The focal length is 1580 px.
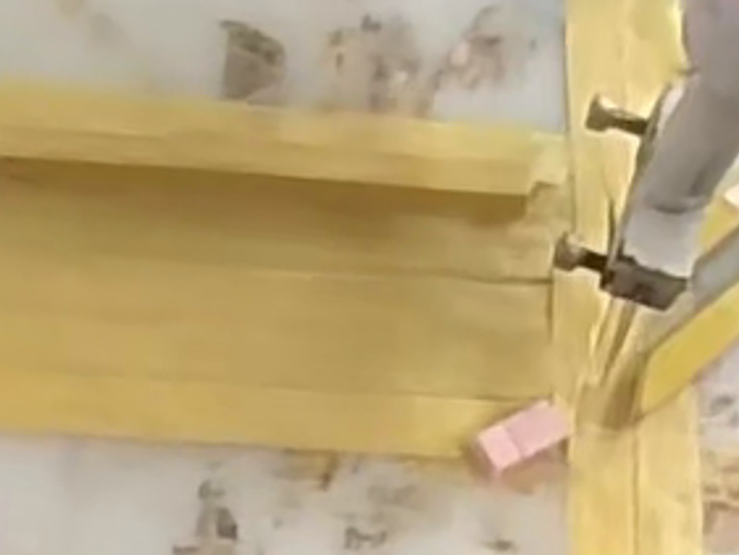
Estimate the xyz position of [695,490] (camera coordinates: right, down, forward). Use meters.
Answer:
(0.075, 0.049, 0.371)

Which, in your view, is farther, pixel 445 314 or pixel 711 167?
pixel 445 314

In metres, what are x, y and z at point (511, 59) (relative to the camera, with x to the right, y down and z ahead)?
(0.036, -0.056, 0.416)

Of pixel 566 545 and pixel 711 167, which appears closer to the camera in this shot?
pixel 711 167

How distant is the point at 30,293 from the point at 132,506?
0.058m

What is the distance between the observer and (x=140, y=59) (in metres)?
0.404

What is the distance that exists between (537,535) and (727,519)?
4.4cm

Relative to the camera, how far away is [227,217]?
1.261 feet

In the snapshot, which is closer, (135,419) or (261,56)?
(135,419)

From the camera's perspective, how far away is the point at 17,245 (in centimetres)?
37.4

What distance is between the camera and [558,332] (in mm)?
384

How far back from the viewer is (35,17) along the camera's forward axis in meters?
0.405

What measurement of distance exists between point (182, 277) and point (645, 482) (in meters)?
0.118

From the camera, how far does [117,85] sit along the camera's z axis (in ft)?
1.311

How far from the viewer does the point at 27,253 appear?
37.4 cm

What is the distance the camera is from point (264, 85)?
0.405 metres

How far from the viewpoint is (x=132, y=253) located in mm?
378

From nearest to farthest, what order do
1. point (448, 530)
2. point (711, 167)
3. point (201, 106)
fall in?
point (711, 167), point (448, 530), point (201, 106)

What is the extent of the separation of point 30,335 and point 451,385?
0.100 meters

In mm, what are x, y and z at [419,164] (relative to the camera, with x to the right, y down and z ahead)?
(12, -28, 394)

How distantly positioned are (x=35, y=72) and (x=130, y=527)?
0.122 m

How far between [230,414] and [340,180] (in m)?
0.065

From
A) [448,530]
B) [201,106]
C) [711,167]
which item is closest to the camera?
[711,167]
